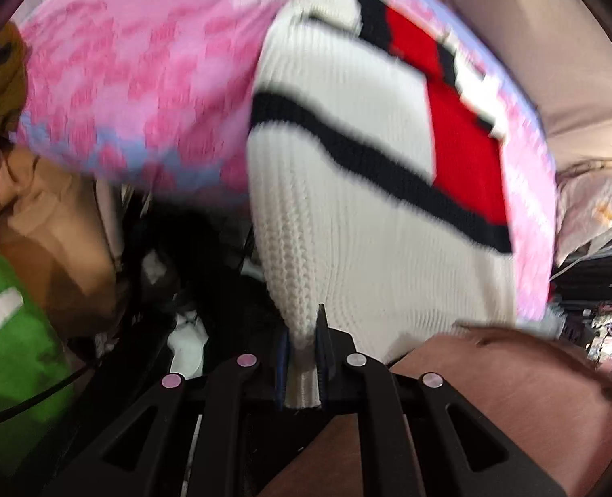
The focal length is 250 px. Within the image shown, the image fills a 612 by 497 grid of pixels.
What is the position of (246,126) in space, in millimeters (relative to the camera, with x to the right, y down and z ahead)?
(-47, -98, 178)

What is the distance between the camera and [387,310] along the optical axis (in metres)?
0.172

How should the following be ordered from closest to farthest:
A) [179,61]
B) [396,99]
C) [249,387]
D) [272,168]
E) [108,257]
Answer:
[249,387] < [272,168] < [179,61] < [396,99] < [108,257]

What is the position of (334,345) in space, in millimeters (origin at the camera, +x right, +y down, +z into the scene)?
(10, 35, 85)

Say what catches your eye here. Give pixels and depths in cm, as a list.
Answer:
- sweater [343,187]: 16.2 cm

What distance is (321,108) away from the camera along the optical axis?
0.158m

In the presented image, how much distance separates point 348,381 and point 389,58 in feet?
1.021

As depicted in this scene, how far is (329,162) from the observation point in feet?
0.511

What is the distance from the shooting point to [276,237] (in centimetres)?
10.9

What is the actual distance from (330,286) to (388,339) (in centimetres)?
6.5

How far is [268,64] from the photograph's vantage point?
0.465ft

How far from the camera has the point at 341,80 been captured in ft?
0.572

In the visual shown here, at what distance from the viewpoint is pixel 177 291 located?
0.570m

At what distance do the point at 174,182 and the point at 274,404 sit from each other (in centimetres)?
18.8

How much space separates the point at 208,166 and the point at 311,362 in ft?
0.530

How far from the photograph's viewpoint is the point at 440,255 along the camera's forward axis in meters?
0.211

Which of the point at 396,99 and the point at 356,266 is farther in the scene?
the point at 396,99
